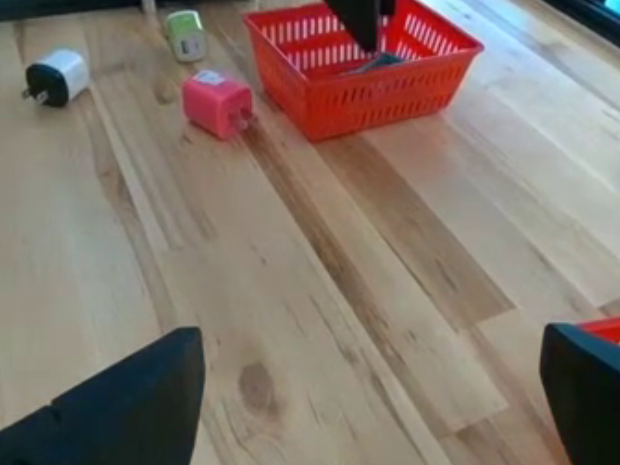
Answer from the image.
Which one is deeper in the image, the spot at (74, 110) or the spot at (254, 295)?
the spot at (74, 110)
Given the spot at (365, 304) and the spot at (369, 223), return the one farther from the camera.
the spot at (369, 223)
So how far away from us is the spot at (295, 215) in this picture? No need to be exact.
382mm
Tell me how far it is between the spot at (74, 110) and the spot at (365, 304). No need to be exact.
274mm
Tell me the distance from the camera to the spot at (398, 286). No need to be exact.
343mm
